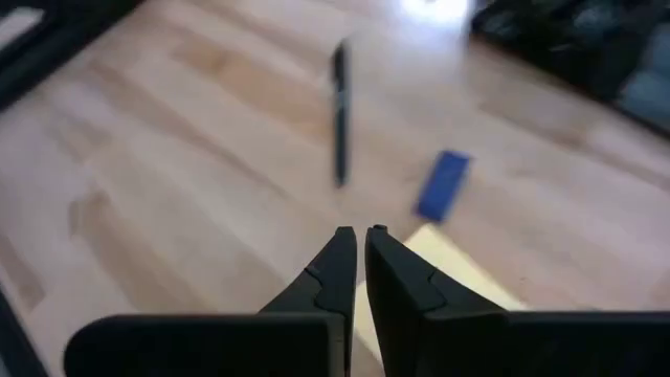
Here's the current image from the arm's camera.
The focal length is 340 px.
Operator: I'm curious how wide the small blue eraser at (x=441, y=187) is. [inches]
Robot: 0.8 in
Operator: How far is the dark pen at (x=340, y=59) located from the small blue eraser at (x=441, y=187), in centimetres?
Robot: 15.0 cm
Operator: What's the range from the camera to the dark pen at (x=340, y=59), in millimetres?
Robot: 296 mm
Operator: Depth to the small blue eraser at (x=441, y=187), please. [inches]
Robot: 8.5 in
